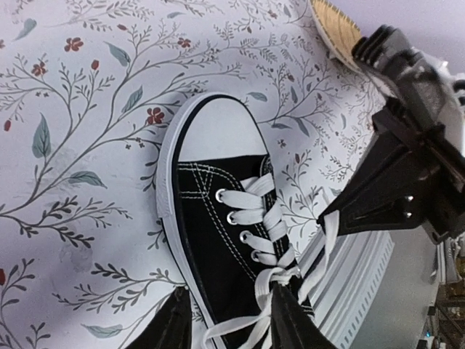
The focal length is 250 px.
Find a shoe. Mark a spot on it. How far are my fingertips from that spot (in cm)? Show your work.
Where the fingertips would meet: at (231, 296), depth: about 9.4 cm
Shoe: at (219, 209), depth: about 16.0 cm
Ahead = object depth - fingertip depth = 16.0 - 9.4 = 6.6 cm
Right of the fingertips: about -0.8 cm
Down from the fingertips: about -2.7 cm
Distance = sqrt(ahead^2 + right^2 + down^2) = sqrt(6.6^2 + (-0.8)^2 + (-2.7)^2) = 7.2 cm
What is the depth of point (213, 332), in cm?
14.8
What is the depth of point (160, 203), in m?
0.157
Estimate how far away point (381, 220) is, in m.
0.155
